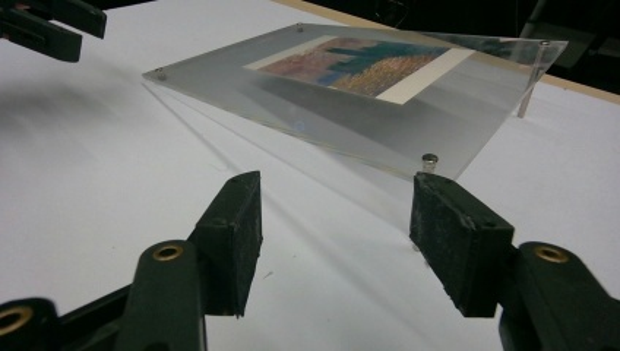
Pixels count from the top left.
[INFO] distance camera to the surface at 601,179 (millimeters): 254
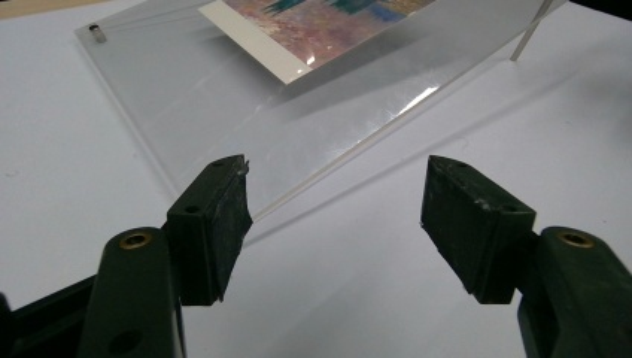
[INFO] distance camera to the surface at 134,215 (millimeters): 167
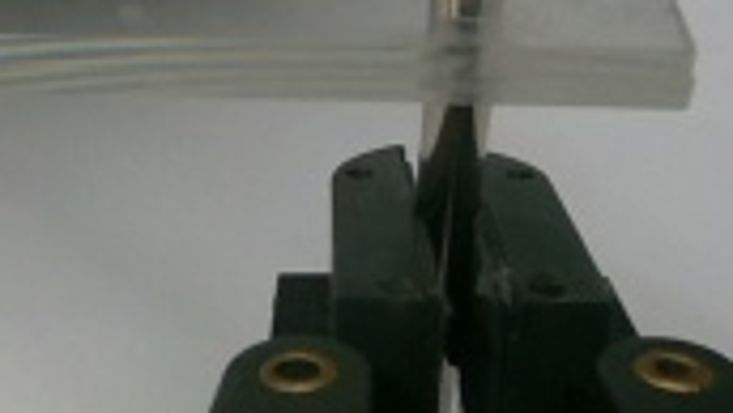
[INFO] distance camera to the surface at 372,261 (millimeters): 80
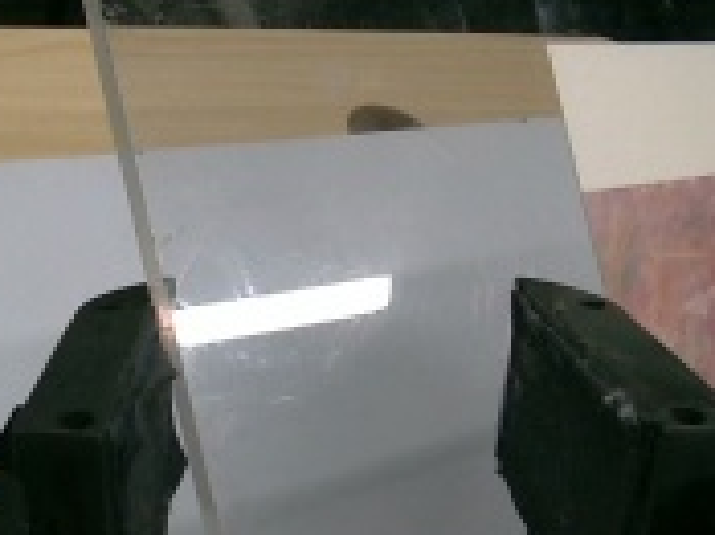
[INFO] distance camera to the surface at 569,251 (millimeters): 133
